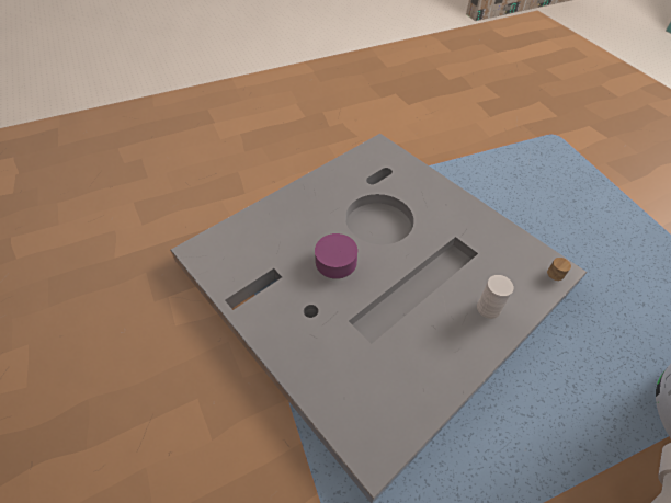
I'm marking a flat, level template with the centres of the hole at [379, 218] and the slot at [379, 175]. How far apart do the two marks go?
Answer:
4 centimetres
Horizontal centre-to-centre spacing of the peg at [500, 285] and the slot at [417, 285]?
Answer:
4 centimetres
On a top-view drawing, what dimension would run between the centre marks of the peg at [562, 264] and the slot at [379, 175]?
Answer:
14 centimetres
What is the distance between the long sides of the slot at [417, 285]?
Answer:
2 centimetres
